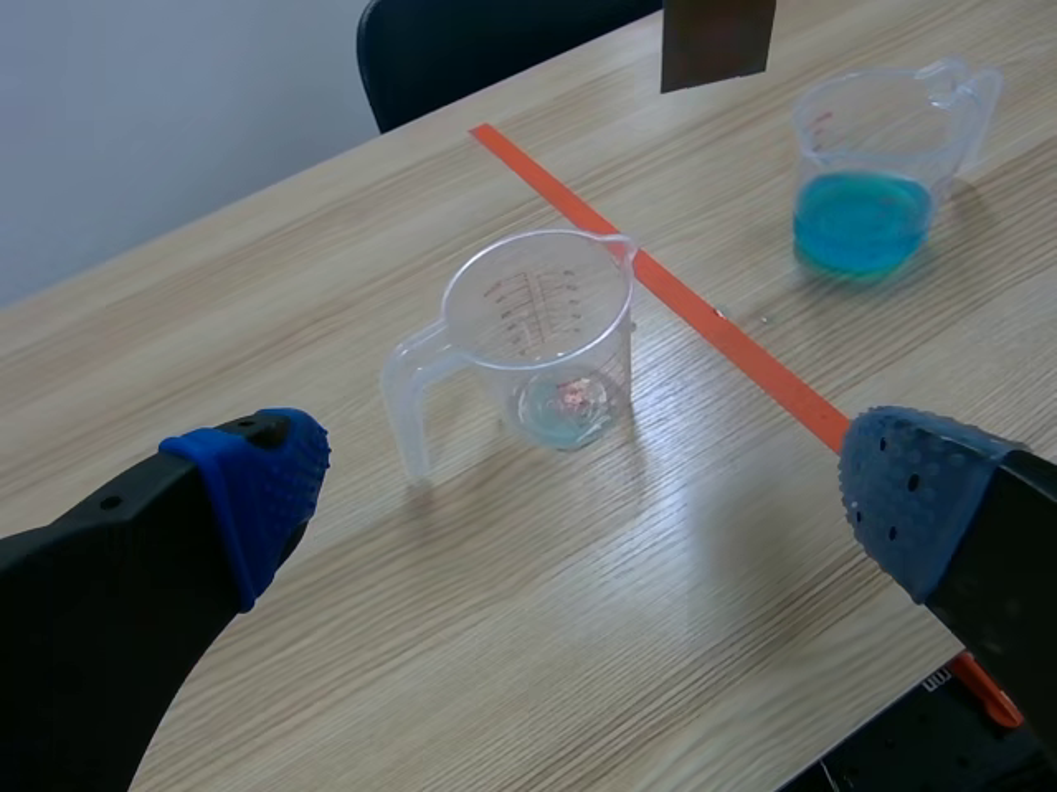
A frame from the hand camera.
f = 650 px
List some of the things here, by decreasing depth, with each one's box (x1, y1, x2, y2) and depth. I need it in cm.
black chair: [357, 0, 662, 132], 66.7 cm
clear plastic measuring cup: [794, 58, 1002, 276], 40.3 cm
clear plastic measuring cup: [382, 229, 638, 478], 36.9 cm

